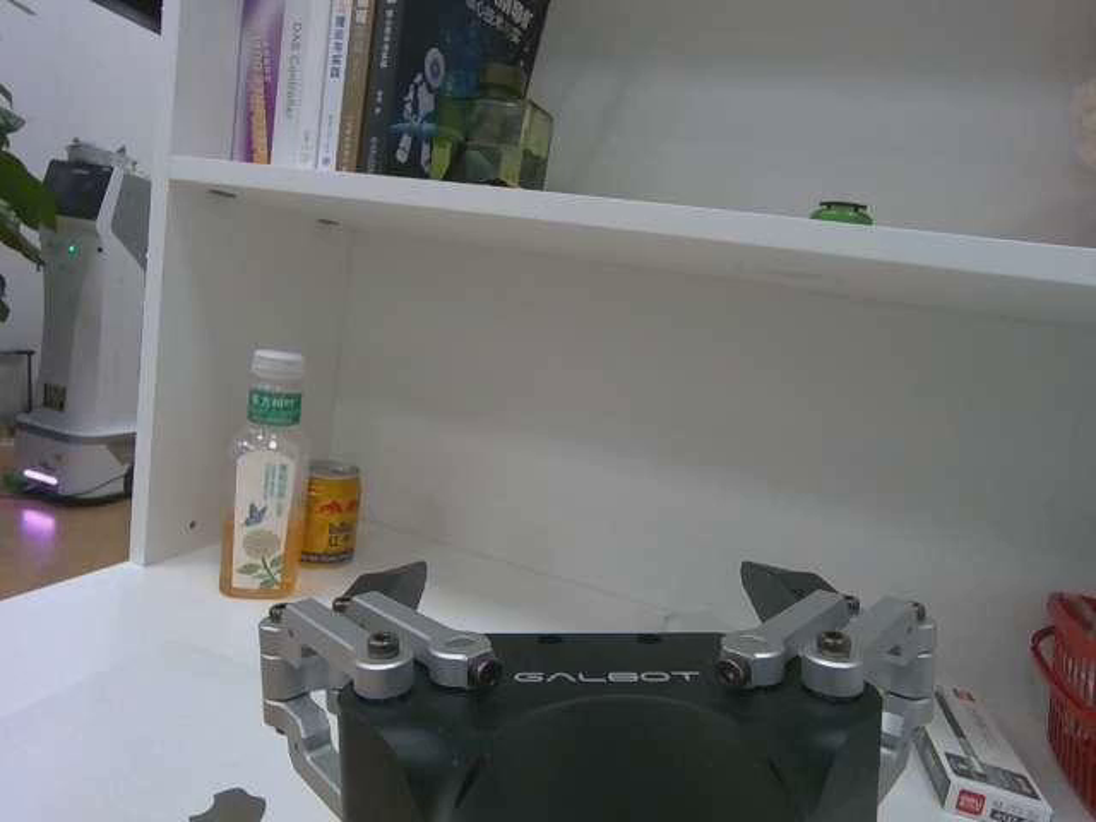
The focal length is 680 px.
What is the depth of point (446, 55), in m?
0.553
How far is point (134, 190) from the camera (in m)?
2.430
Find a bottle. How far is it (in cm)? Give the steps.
Location: (264, 523)
Edges: (259, 596), (275, 352)
Size in pixels = √((275 - 259)² + (596 - 352)²) = 245 px
Real size ≈ 20.0 cm
Depth = focal length × real size / size in pixels = 680 × 20.0 / 245 = 55.5 cm
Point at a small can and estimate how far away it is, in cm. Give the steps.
Location: (333, 480)
Edges: (328, 562), (337, 463)
Size in pixels = √((337 - 328)² + (562 - 463)²) = 99 px
Real size ≈ 9.3 cm
Depth = focal length × real size / size in pixels = 680 × 9.3 / 99 = 63.9 cm
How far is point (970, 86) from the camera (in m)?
0.535
